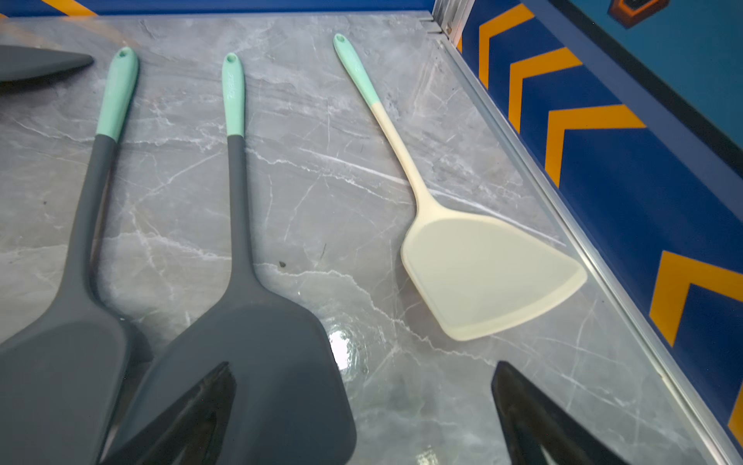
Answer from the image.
Q: How far off are the gripper fingertips from the dark grey spatula located at <262, 334>? Answer in mm. Number only.
A: 77
Q: How deep is the green handle located at <357, 71> relative to the fingertips, in the gripper's pointing direction? Answer in mm. Number only.
A: 245
Q: Before grasping, in my camera's picture, do I need to go up or down to point straight at the green handle located at <357, 71>?
A: up
Q: Quick one: lateral offset from the jaws to the green handle located at <357, 71>? Answer in mm. Number only. Positive means right.
A: -9
